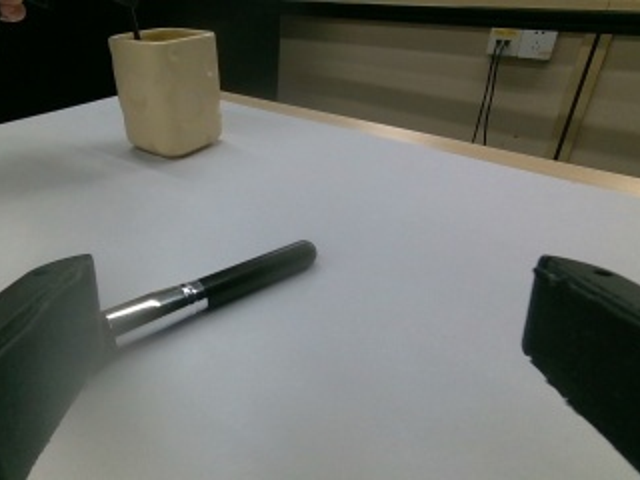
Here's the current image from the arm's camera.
**Judging by the image, how wide do you think the cup near x=165, y=65 is (cm)?**
9.5

**What's the z-distance of the cup near x=165, y=65 from the camera (cm)?**
38.1

